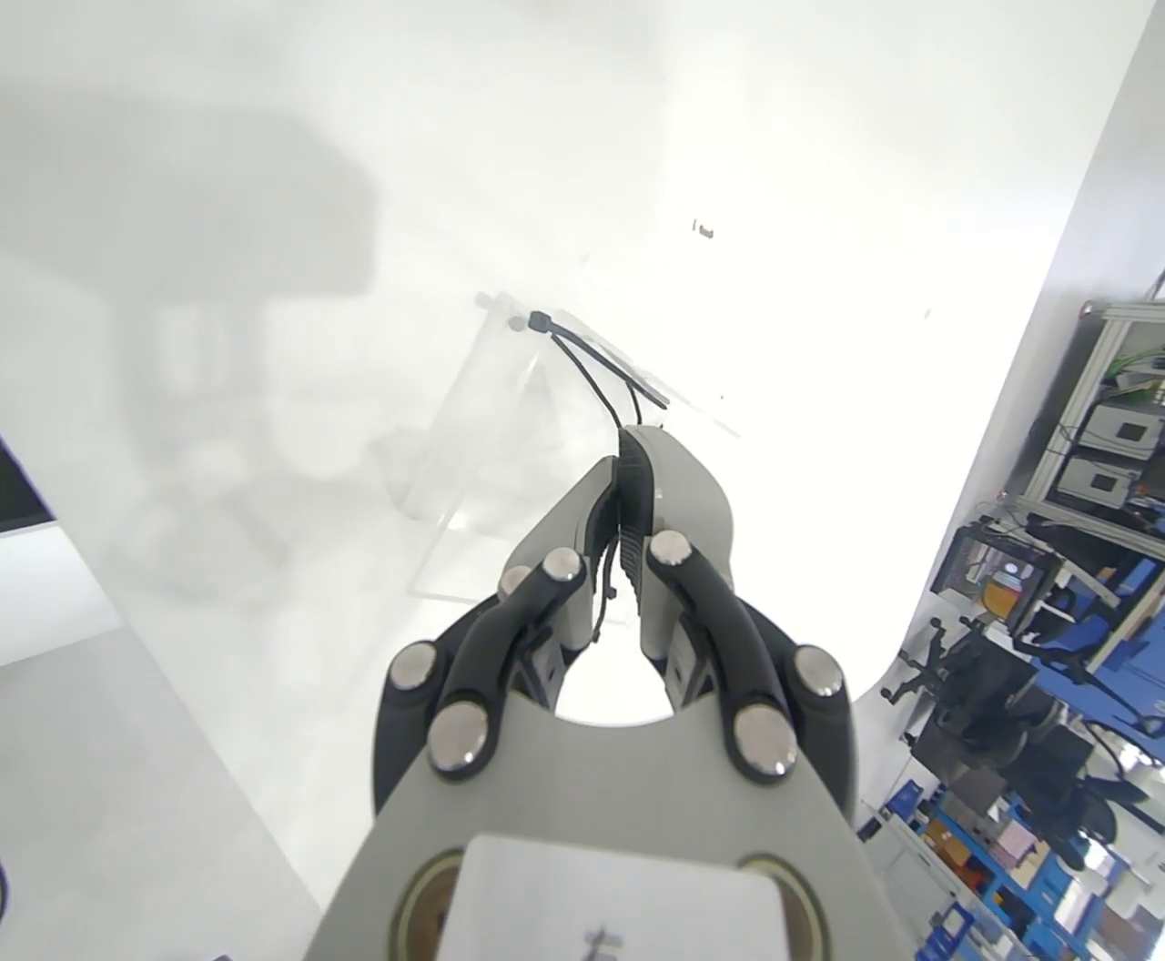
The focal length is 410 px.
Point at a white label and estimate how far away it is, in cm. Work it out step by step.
Location: (523, 899)
Opposite edges: (453, 898), (779, 898)
Span in the image = 779 - 453 = 326 px
True span ~ 3.4 cm
Depth = focal length * true span / span in the image = 410 * 3.4 / 326 = 4.3 cm
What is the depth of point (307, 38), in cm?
9.7
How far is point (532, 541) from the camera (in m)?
0.09
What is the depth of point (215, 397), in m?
0.11
